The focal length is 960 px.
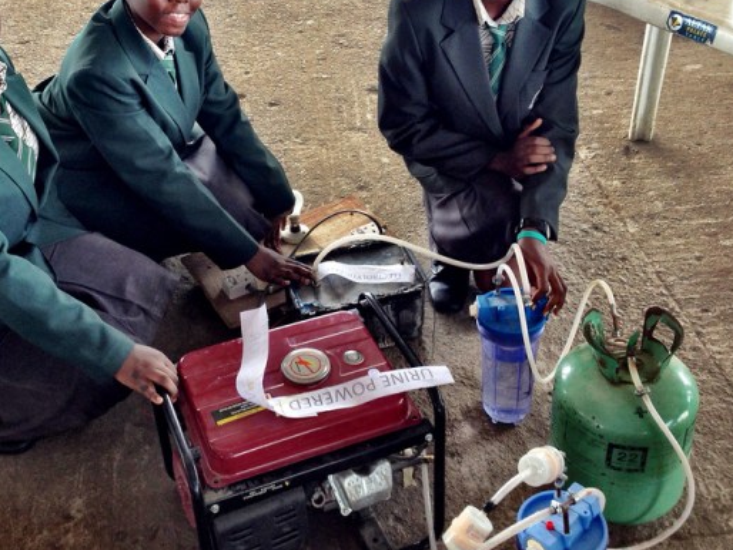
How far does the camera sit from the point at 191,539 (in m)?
2.06

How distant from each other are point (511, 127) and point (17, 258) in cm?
124

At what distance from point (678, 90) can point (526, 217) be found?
5.18 ft

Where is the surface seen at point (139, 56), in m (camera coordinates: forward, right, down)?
(2.24, -0.54, -0.52)

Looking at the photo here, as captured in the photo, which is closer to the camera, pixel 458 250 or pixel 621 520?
pixel 621 520

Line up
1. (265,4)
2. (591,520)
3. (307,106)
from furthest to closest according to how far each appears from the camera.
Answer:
(265,4) > (307,106) > (591,520)

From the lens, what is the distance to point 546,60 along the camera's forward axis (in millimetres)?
2328

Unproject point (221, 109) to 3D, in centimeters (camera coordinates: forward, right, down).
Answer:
(261, -40, -46)

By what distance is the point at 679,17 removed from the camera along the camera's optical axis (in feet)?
7.65

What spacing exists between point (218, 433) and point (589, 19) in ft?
10.0

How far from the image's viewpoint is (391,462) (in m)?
1.89

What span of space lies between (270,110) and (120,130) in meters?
1.40

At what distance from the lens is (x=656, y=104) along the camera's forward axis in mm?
3236

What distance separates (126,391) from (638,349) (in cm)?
117

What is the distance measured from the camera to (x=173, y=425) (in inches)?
68.9

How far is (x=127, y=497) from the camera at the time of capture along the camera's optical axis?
2153mm

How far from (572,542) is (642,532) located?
1.71 feet

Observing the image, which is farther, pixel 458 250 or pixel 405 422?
pixel 458 250

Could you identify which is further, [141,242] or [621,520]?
[141,242]

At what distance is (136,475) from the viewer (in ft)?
7.24

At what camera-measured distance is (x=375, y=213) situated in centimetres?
302

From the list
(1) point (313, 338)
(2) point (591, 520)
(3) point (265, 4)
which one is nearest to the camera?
(2) point (591, 520)

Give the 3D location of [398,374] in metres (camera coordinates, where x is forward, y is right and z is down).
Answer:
(1.78, 0.06, 0.18)
